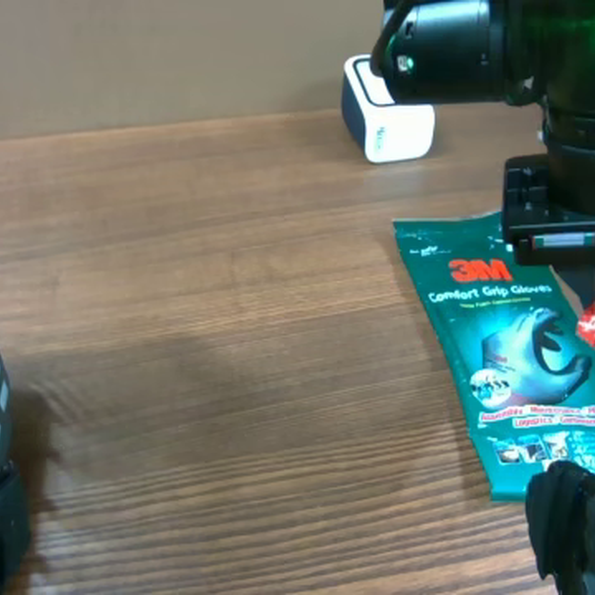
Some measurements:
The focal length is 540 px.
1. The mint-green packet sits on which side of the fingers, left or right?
Right.
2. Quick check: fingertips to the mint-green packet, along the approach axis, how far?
~25.1 cm.
